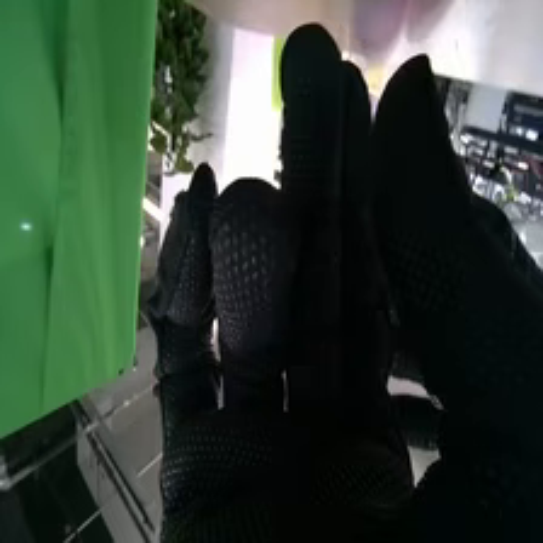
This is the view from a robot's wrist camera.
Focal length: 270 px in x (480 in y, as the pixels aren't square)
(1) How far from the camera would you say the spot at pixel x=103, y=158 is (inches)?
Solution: Looks like 43.2 in.
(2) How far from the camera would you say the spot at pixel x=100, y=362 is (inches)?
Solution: Looks like 52.8 in.
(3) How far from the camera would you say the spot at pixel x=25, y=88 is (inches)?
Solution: Looks like 35.4 in.
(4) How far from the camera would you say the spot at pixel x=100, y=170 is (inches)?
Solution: Looks like 43.4 in.
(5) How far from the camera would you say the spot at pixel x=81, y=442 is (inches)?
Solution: Looks like 97.6 in.
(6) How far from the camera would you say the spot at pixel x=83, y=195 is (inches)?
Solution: Looks like 42.9 in.
